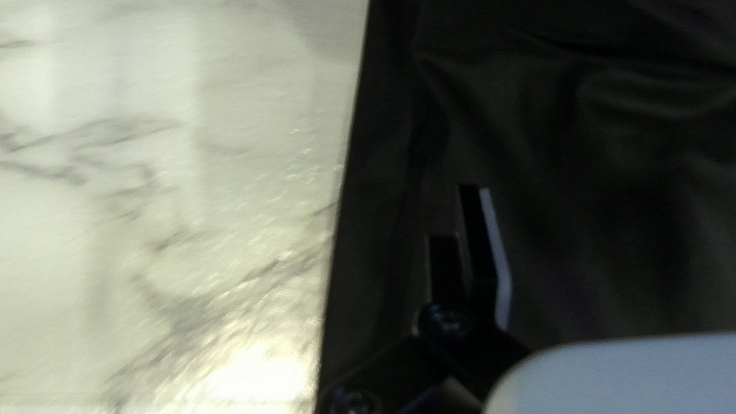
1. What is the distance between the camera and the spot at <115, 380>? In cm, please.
26.6 centimetres
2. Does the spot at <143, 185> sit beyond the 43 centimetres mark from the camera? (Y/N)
N
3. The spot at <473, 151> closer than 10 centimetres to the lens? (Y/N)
N
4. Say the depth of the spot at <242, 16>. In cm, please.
26.3 centimetres
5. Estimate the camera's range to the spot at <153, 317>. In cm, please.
26.4 centimetres
